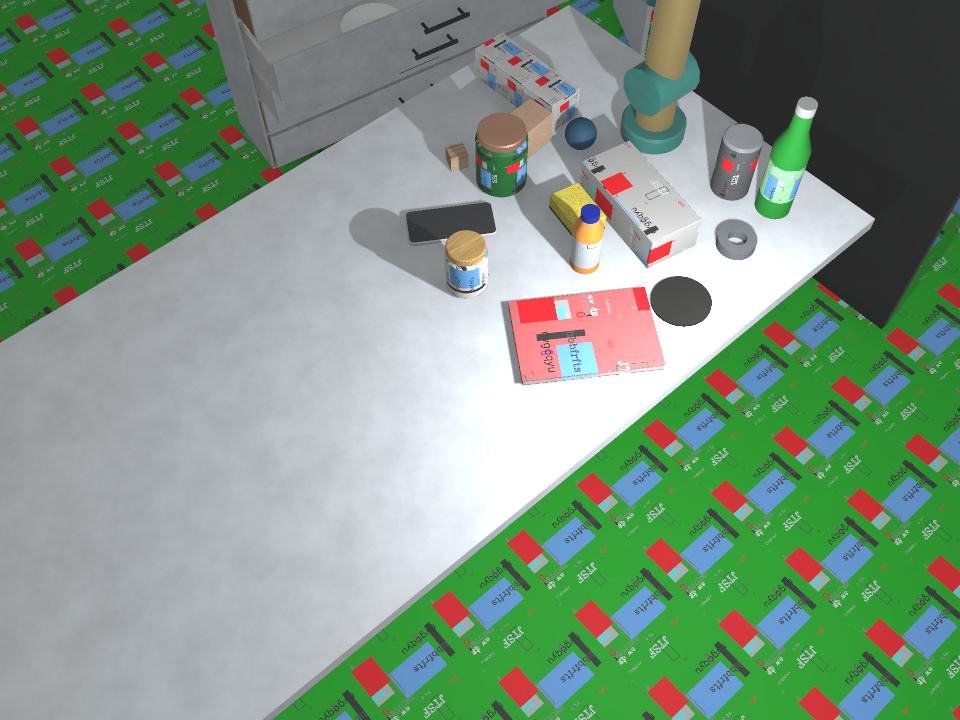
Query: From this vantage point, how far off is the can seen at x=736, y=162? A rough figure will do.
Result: 1.6 m
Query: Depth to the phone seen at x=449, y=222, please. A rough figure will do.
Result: 1.7 m
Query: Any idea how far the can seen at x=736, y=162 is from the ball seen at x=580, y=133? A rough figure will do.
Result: 0.3 m
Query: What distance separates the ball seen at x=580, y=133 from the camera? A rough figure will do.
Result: 1.7 m
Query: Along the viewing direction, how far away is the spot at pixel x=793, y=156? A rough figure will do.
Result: 1.6 m
